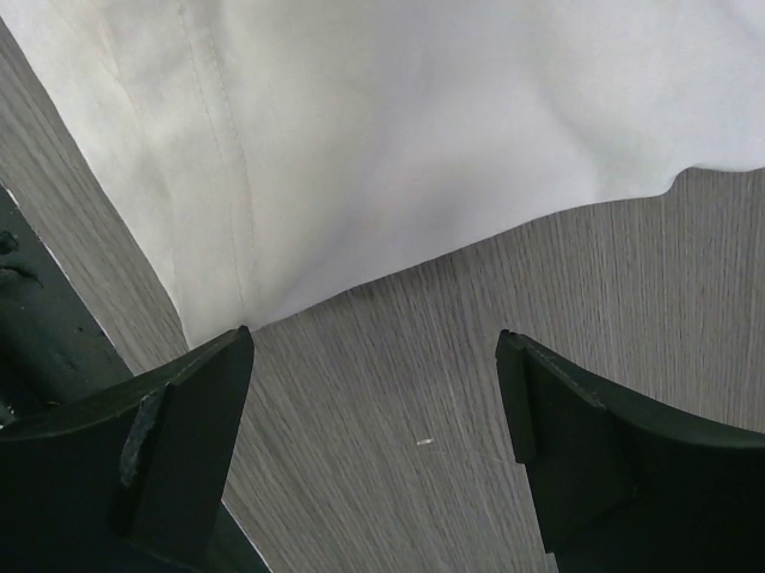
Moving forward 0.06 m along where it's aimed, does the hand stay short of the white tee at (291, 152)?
No.

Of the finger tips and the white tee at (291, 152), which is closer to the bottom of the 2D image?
The finger tips.

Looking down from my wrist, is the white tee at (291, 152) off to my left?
Yes.

